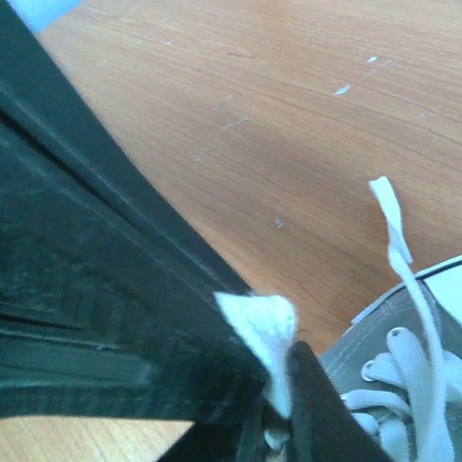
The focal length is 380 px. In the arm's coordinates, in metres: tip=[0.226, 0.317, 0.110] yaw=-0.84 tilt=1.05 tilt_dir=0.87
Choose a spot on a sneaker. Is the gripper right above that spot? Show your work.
Sneaker: pixel (456, 368)
Spot straight below the gripper: (275, 363)
Offset right in the image ~ 0.052 m
Offset up in the image ~ 0.009 m
Image right, in the arm's axes = (cos(yaw), sin(yaw)) = (cos(-0.84), sin(-0.84)) = (0.667, -0.745)
Image up, in the arm's axes = (-sin(yaw), cos(yaw)) = (0.745, 0.667)
Move = offset right * image right + offset up * image up = 0.052 * (0.667, -0.745) + 0.009 * (0.745, 0.667) = (0.041, -0.033) m
Goal = tip + move = (0.226, 0.317) + (0.041, -0.033) = (0.267, 0.284) m
Length of the move = sqrt(0.041**2 + (-0.033)**2) = 0.053 m
Lined up (within 0.02 m)? 0.053 >= 0.02, so no
